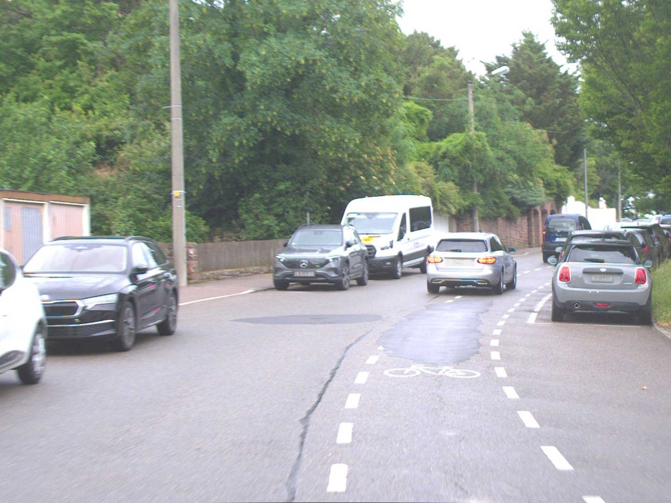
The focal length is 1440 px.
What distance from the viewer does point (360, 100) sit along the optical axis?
46.3 metres

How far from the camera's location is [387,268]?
42.3 meters

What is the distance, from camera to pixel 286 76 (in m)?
45.4

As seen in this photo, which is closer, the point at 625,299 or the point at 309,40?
the point at 625,299

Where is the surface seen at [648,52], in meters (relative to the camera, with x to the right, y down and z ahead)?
(5.96, -3.77, 27.41)

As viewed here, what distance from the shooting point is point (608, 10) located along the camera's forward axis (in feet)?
88.4

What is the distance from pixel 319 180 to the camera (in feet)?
159

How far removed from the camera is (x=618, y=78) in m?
29.2

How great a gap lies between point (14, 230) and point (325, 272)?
8357 mm

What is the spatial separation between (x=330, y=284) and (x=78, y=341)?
18.1 metres

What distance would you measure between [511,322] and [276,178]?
23089 millimetres

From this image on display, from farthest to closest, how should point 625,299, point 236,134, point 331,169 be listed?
point 331,169 > point 236,134 > point 625,299

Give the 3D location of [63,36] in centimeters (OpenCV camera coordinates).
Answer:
(-1152, -904, 6076)

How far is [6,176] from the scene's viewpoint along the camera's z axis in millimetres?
42255

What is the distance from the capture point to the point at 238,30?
49.3 m

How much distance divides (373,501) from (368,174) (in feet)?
140

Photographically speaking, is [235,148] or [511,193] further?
[511,193]

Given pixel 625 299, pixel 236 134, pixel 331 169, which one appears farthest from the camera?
pixel 331 169

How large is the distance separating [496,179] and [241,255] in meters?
31.9

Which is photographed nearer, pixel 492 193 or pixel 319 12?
pixel 319 12

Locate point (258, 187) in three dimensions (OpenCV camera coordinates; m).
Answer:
(-2.61, -2.16, 48.81)

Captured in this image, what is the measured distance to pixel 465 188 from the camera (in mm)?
69415

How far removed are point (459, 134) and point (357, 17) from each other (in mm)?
30032
